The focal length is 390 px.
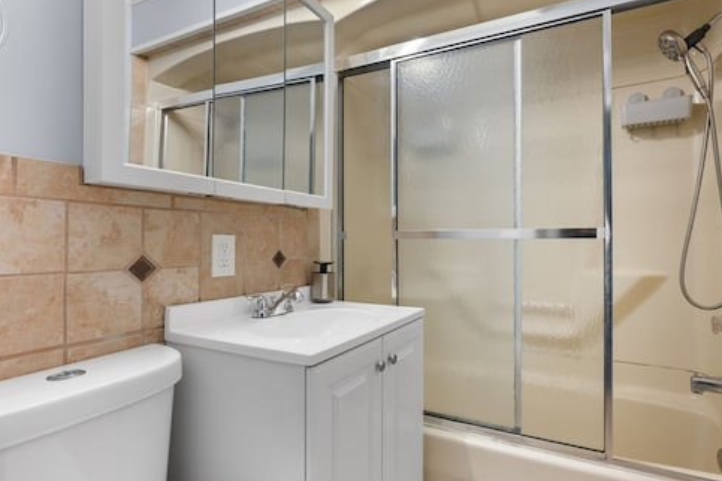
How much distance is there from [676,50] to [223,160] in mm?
1856

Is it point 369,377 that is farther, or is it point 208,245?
point 208,245

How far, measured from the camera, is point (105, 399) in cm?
79

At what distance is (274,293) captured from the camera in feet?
4.75

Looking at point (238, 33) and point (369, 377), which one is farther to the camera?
point (238, 33)

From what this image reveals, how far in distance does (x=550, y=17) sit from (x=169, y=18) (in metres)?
1.24

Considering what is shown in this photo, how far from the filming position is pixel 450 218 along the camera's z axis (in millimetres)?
1640

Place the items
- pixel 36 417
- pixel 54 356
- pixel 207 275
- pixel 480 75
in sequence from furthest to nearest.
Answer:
1. pixel 480 75
2. pixel 207 275
3. pixel 54 356
4. pixel 36 417

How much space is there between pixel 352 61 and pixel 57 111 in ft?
3.86

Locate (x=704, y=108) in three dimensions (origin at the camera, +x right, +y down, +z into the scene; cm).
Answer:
(155, -60, 161)

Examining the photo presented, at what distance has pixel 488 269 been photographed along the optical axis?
1599 mm

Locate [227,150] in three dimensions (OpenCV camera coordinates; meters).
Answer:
(-0.38, -0.27, 1.21)

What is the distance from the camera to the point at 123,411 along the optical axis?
2.72 feet

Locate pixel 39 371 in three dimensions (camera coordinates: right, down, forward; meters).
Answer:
(-0.65, 0.27, 0.89)

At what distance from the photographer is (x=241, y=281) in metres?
1.35

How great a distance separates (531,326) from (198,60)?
1.50 meters

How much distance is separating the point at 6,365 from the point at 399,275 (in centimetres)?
126

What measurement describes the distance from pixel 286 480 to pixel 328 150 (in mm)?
1128

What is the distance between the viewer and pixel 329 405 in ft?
2.91

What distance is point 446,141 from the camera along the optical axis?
167cm

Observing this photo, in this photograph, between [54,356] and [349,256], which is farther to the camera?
[349,256]

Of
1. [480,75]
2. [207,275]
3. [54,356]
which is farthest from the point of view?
[480,75]

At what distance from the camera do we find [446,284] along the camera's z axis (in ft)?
5.61
